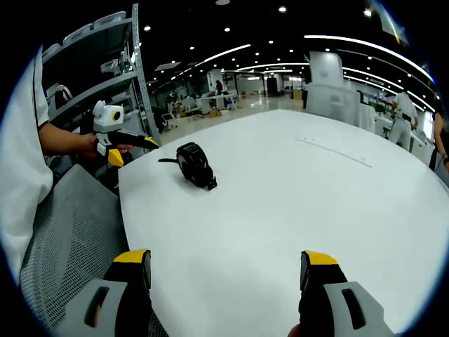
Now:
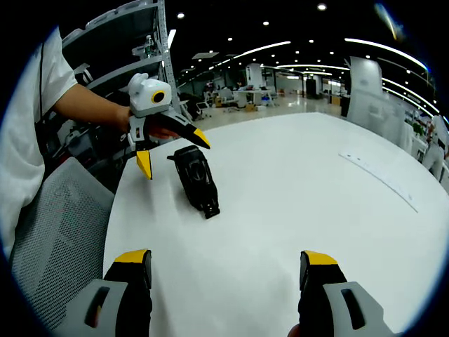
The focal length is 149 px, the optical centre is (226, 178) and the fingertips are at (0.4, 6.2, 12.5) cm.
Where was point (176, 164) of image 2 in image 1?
[180, 156]
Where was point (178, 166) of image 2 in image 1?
[183, 156]
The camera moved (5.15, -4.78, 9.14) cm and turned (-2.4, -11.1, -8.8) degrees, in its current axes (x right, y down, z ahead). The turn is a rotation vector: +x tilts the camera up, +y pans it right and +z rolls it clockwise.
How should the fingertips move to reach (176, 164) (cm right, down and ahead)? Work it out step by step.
In image 1: (180, 156)
Lens distortion: small
Corrected for the turn = (180, 156) rotated by (2.4, 11.1, 8.8) degrees = (214, 146)
Disparity in x = 214 - 176 = 38 px
Pixels from centre = 214 - 226 = -12 px
Depth = (focal length * move right - pixels from centre * move ahead) / disparity = (149 * 5.15 - (-12) * 9.14) / 38 = (767.35 - (-109.68)) / 38 = 877.03 / 38 = 23.1 cm
Right of the camera ≈ -8.2 cm
Down from the camera ≈ -2.2 cm
Offset = (right, down, depth) - fingertips = (-8.2, -2.2, 23.1) - (0.4, 6.2, 12.5) = (-8.6, -8.4, 10.6) cm
Between the fingers? no
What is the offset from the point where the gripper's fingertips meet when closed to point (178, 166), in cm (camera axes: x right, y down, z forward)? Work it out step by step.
In image 1: (183, 156)
Lens distortion: small
Corrected for the turn = (183, 156) rotated by (2.4, 11.1, 8.8) degrees = (217, 146)
Disparity in x = 217 - 178 = 39 px
Pixels from centre = 217 - 226 = -9 px
Depth = (focal length * move right - pixels from centre * move ahead) / disparity = (149 * 5.15 - (-9) * 9.14) / 39 = (767.35 - (-82.26)) / 39 = 849.61 / 39 = 21.8 cm
Right of the camera ≈ -7.3 cm
Down from the camera ≈ -1.8 cm
Offset = (right, down, depth) - fingertips = (-7.3, -1.8, 21.8) - (0.4, 6.2, 12.5) = (-7.7, -8.0, 9.3) cm
Between the fingers? no
